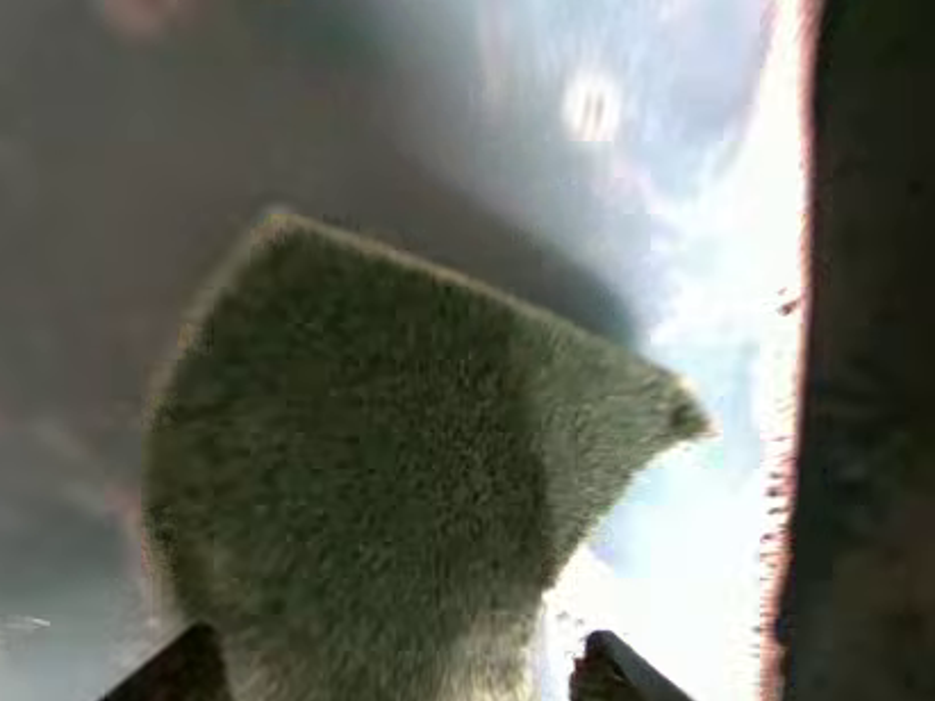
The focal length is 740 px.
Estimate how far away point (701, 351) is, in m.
0.13
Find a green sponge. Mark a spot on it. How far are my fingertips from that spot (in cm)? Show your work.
Where the fingertips would meet: at (394, 668), depth ≈ 9.5 cm
Green sponge: at (403, 431), depth ≈ 12.1 cm
Forward = object depth - fingertip depth = 12.1 - 9.5 = 2.6 cm
Right of the fingertips ≈ 0.1 cm
Down from the fingertips ≈ -3.0 cm
Straight-line distance = √(forward² + right² + down²) = √(2.6² + 0.1² + (-3.0)²) = 4.0 cm
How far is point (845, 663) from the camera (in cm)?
12.3
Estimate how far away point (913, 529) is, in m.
0.11
